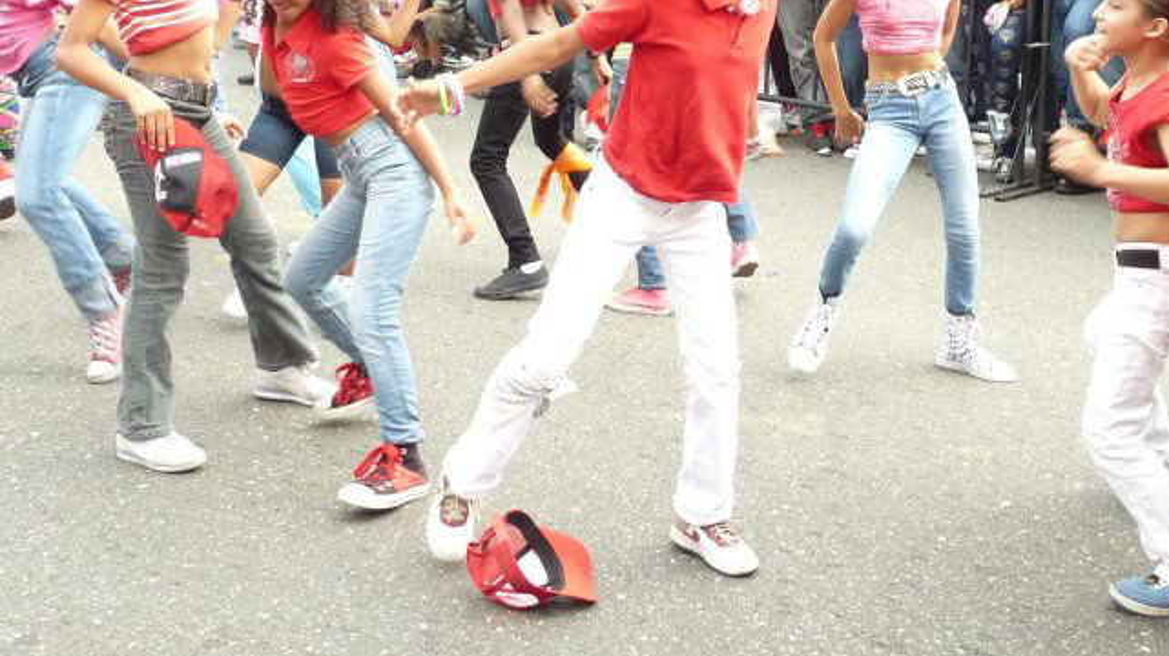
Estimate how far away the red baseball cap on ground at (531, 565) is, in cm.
378.7
